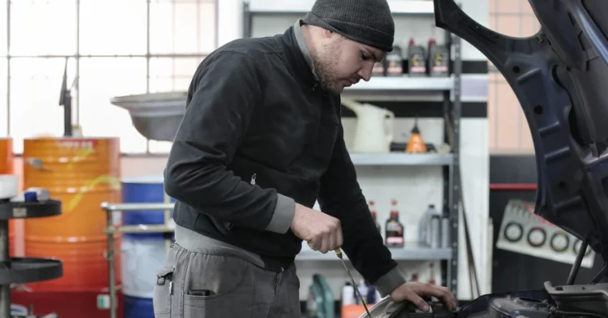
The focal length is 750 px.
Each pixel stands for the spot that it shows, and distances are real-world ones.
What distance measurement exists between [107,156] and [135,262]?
98 cm

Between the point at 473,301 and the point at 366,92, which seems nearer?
the point at 473,301

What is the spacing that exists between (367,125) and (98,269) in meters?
2.04

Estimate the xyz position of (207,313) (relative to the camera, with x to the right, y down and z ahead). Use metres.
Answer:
(-0.22, 0.35, 1.71)

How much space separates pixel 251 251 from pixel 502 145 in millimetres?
6360

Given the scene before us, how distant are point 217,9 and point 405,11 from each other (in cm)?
249

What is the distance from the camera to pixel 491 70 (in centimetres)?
581

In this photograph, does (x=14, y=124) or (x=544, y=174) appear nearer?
(x=544, y=174)

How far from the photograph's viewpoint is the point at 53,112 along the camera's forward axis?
23.1ft

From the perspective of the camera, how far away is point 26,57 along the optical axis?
23.0ft

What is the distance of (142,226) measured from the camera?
13.9 ft

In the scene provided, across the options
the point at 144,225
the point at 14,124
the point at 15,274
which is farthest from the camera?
the point at 14,124

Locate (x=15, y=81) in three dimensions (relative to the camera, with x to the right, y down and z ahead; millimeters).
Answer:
(-2676, -724, 7016)

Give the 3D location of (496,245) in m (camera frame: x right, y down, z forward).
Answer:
(1.31, 0.59, 5.04)

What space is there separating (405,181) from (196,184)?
3351 mm

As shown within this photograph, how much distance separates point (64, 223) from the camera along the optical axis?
4.93 meters

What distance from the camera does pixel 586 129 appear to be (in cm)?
169

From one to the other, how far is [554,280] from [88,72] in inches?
176

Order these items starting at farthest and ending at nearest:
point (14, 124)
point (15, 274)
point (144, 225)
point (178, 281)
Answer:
1. point (14, 124)
2. point (144, 225)
3. point (15, 274)
4. point (178, 281)

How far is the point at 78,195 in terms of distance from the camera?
4.89 meters

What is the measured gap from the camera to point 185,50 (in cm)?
703

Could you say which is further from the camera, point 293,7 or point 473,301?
point 293,7

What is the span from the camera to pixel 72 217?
4.92m
